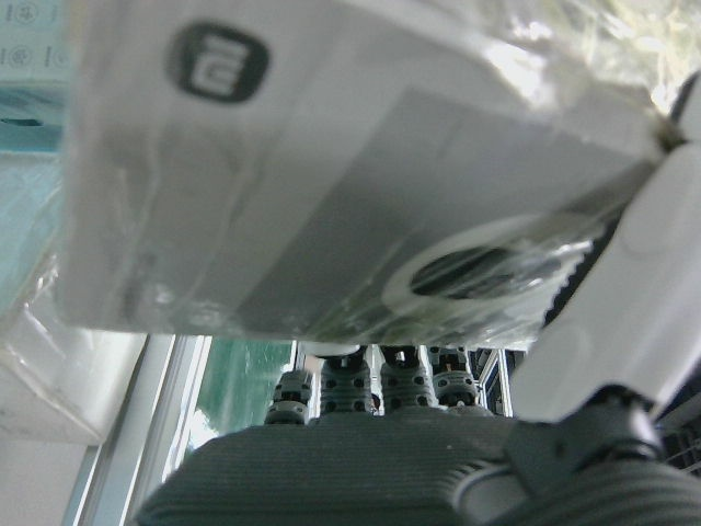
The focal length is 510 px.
pixel of the palm:
(362,459)
distance from camera to the surface at (577,239):
9.8 cm.
the surface at (156,189) range from camera:
7.9 cm.
farthest of the box @ (330,166) and the surface at (414,369):
The surface at (414,369).
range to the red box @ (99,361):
Not in this picture.
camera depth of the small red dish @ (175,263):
Not visible.
